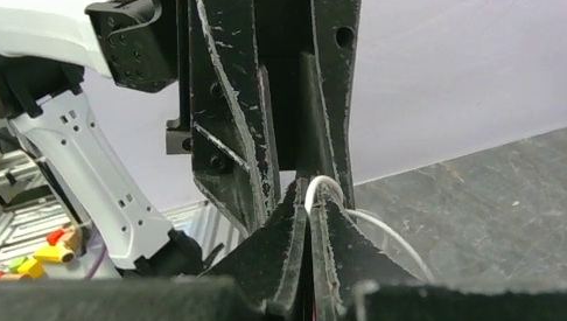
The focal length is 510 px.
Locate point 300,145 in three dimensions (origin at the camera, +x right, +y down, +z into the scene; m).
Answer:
(0.007, -0.006, 0.197)

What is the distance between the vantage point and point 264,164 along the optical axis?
16.6cm

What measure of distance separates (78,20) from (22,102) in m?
0.16

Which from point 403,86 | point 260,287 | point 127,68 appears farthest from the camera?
point 403,86

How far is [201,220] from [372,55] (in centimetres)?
40.4

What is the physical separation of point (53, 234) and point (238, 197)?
33.96 inches

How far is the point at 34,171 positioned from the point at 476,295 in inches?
56.96

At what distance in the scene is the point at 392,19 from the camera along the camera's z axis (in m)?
0.77

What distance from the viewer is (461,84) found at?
0.82 meters

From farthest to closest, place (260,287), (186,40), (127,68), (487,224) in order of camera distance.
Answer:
(487,224)
(127,68)
(186,40)
(260,287)

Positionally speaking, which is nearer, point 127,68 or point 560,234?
point 127,68

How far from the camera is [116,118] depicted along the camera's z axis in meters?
0.86

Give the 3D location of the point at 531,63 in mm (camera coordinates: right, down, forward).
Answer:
(410, -160, 799)

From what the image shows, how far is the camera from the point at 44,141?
49.7cm

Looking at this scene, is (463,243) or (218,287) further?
(463,243)

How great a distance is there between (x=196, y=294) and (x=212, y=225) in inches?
33.14

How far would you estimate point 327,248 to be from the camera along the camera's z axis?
0.09 metres

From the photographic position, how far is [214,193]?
0.681 ft

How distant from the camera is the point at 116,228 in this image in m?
0.54

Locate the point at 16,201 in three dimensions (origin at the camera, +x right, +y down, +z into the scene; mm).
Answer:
(-596, 90, 1170)

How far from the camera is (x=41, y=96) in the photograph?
490 mm

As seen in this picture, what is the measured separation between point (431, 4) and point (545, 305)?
796 mm
